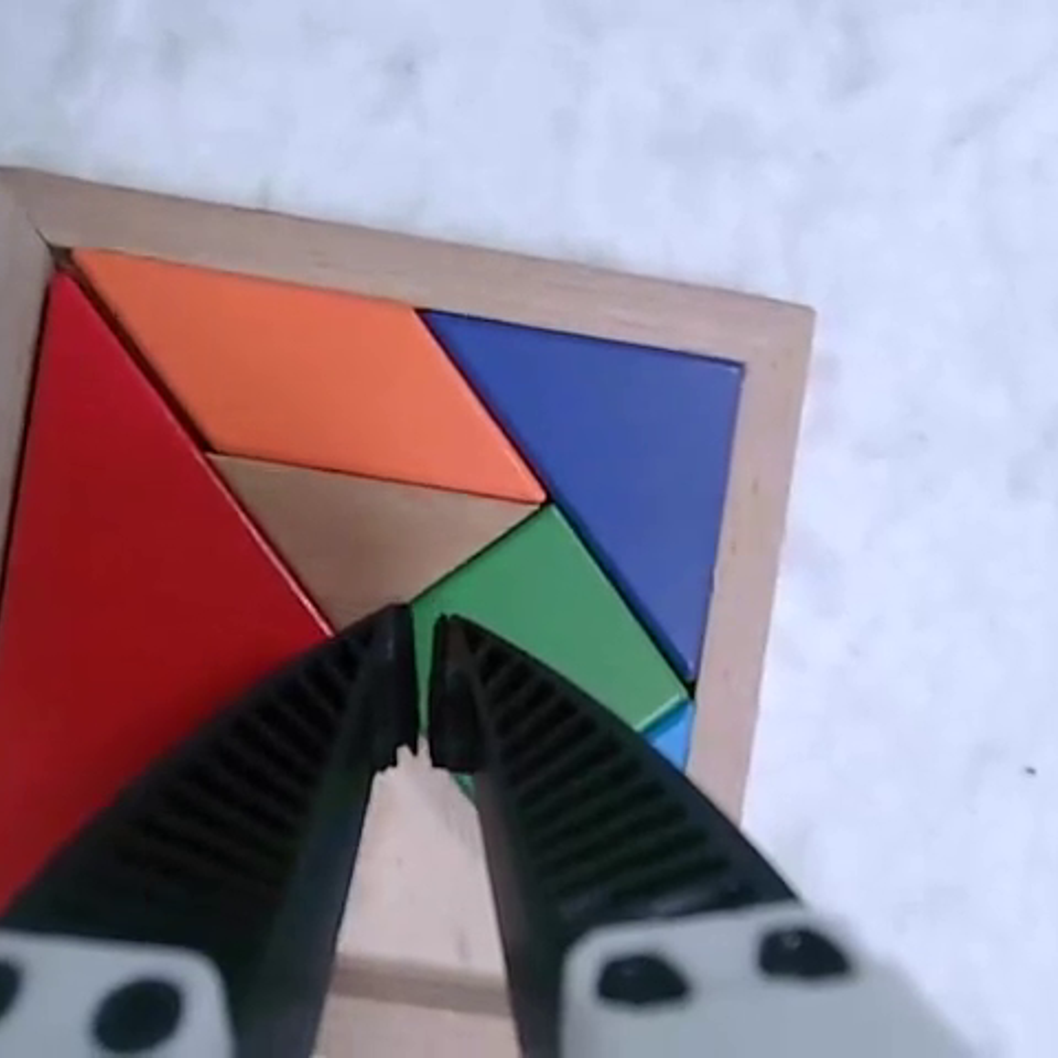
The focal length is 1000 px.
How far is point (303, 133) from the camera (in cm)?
15.1
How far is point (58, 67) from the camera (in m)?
0.150
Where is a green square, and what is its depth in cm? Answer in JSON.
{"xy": [545, 629], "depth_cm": 14.3}
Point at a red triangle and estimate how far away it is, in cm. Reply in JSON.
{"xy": [126, 598], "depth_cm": 14.3}
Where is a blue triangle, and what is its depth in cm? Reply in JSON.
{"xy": [622, 452], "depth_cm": 14.3}
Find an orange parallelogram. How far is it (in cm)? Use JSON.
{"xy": [303, 375], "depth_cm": 14.3}
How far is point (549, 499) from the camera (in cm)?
14.3
